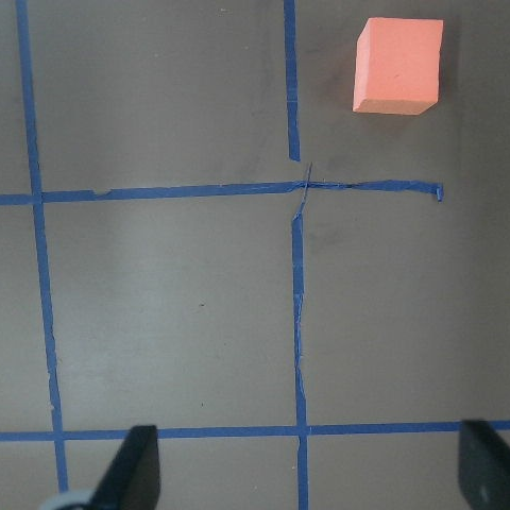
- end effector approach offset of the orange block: 9.8 inches
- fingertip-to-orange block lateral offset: right: 3.4 inches
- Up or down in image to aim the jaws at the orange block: up
